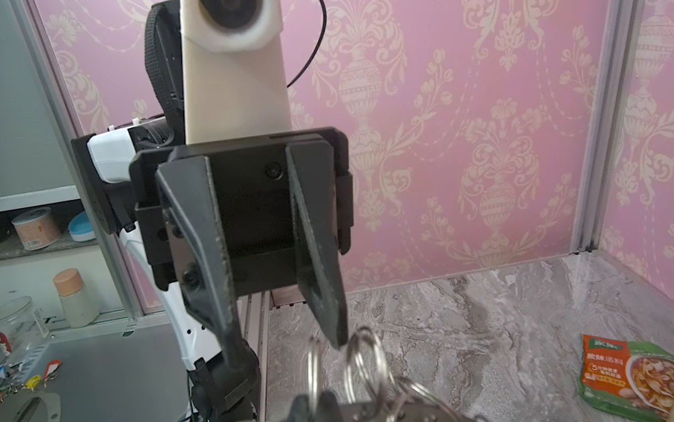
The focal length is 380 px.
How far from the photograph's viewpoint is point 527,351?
649 millimetres

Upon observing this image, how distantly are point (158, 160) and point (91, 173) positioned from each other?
336 mm

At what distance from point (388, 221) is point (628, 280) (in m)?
0.462

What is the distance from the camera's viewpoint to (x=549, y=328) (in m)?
0.688

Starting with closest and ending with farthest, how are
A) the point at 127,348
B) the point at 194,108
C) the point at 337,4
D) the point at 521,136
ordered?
the point at 194,108 → the point at 337,4 → the point at 127,348 → the point at 521,136

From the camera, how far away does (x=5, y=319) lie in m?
0.741

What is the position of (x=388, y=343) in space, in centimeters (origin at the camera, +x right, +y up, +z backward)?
(9.0, -21.9, -69.2)

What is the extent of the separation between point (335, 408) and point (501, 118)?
79.1cm

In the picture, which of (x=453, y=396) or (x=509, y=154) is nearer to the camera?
(x=453, y=396)

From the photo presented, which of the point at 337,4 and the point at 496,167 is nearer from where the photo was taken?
the point at 337,4

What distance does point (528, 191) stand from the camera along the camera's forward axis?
0.855m

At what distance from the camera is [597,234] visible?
88.9cm

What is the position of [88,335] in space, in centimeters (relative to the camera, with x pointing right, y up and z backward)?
(-53.3, -24.8, -78.6)

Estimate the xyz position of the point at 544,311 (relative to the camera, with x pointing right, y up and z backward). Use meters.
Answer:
(0.374, -0.169, -0.723)

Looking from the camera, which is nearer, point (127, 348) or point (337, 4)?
point (337, 4)

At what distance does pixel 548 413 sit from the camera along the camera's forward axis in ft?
1.835

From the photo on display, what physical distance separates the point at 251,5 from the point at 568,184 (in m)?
0.898

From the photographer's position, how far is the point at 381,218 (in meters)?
0.833

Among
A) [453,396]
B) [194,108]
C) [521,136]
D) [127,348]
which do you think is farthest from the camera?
[521,136]

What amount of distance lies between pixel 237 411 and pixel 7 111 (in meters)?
0.674

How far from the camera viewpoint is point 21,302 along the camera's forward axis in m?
0.775

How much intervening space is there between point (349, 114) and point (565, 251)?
60.9 cm

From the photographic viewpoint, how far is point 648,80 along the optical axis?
0.710 m
